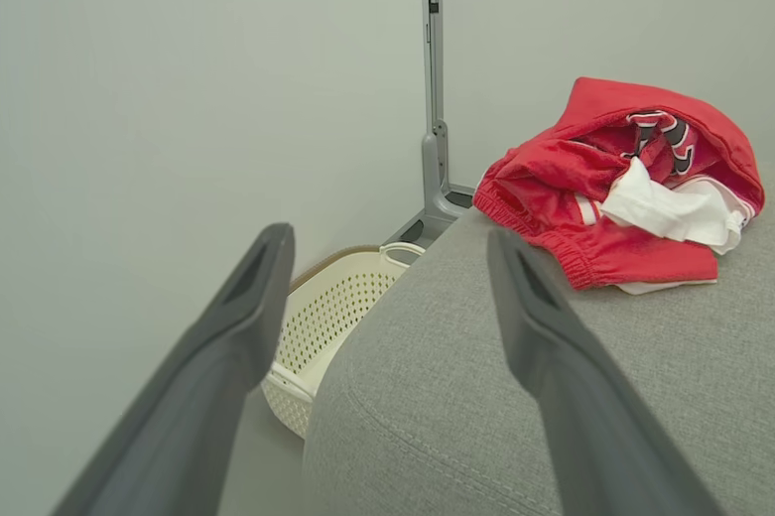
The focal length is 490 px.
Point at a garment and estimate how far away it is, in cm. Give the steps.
Location: (546, 189)
Edge pixels: (555, 124), (715, 254)
Size in the image = sqrt((715 - 555)^2 + (254 - 124)^2) = 206 px
Physical size: about 15.3 cm
Depth = focal length * physical size / size in the image = 490 * 15.3 / 206 = 36.4 cm
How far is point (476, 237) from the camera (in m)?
0.44
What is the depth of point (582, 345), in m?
0.07
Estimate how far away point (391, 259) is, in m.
0.80
